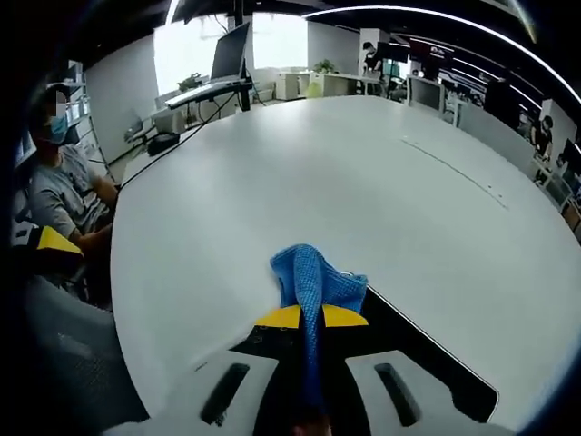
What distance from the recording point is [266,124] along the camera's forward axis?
0.427 meters

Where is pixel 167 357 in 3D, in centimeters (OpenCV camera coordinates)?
(-10.8, 11.0, 9.5)

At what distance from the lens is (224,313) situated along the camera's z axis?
128 mm

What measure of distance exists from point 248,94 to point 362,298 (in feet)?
2.860

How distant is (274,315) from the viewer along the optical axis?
3.52 inches

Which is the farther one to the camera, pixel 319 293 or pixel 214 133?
pixel 214 133

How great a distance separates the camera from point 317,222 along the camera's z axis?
0.195 meters

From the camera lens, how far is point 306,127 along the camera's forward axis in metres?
0.400

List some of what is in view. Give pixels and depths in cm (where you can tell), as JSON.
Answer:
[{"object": "seated person", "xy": [60, 186]}, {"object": "blue cleaning cloth", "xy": [313, 283], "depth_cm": 11.0}, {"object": "table", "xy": [318, 182], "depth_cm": 24.4}, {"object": "mirror", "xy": [436, 369]}]

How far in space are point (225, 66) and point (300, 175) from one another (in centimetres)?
69.7

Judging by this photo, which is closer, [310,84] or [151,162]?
[151,162]

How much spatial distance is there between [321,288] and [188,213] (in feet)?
0.616

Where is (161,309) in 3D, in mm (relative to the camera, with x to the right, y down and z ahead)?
(-126, 80, 124)

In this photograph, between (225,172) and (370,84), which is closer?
(225,172)

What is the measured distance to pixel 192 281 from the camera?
14.6cm

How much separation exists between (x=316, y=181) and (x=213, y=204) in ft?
0.439

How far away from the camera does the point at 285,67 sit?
361.0 centimetres

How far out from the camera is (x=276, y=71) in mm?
3564
